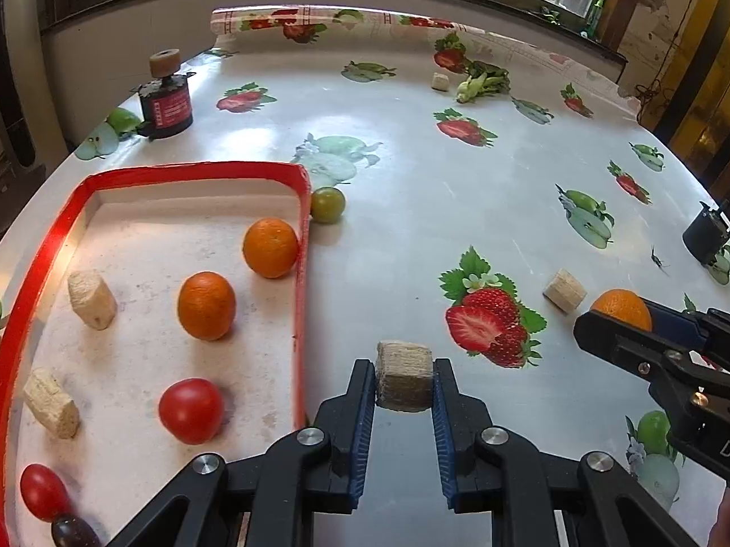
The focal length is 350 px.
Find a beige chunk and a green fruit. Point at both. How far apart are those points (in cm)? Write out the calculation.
Beige chunk: at (404, 364), depth ≈ 11.2 cm
Green fruit: at (328, 204), depth ≈ 23.7 cm
Offset in the image plane ≈ 9.6 cm
Depth offset = 23.7 - 11.2 = 12.5 cm
Distance = √(offset in the image plane² + depth offset²) = √(9.6² + 12.5²) = 15.8 cm
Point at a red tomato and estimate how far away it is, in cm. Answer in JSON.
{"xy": [190, 407], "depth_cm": 12.8}
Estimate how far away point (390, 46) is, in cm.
49.9
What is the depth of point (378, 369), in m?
0.11
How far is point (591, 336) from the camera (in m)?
0.14
